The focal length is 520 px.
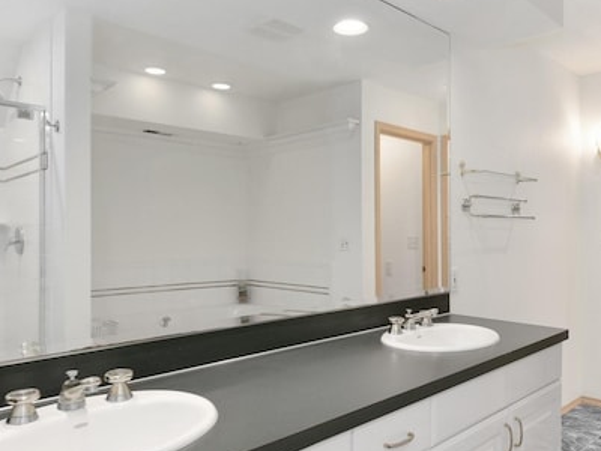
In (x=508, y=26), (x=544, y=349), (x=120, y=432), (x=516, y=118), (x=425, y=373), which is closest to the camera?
(x=120, y=432)

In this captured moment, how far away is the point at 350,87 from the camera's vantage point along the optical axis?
213 centimetres

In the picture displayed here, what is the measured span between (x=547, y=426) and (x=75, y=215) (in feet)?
6.09

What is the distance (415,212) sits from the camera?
7.97 feet

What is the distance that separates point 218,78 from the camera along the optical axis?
174 cm

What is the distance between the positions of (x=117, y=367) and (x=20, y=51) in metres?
0.82

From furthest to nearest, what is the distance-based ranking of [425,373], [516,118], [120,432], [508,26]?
[516,118] > [508,26] > [425,373] > [120,432]

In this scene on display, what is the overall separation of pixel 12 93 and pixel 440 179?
1.82 metres

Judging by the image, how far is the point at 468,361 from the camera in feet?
5.32

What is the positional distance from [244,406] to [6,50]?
39.5 inches

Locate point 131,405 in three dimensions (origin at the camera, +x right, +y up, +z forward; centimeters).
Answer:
(-39, -42, 126)

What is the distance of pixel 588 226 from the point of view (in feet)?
11.9

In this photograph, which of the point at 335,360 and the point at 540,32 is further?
the point at 540,32

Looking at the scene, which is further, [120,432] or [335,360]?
[335,360]

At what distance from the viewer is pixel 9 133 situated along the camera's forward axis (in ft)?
4.40

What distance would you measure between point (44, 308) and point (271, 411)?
63 centimetres

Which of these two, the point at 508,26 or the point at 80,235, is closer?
the point at 80,235

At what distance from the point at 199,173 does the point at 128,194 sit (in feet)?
0.76

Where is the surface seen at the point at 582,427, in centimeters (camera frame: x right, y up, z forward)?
(181, -130, 317)

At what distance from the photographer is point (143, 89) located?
157 cm

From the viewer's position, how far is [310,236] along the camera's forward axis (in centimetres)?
195

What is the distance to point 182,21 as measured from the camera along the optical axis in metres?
1.65

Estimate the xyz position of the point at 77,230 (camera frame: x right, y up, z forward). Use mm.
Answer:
(-575, -15, 1445)
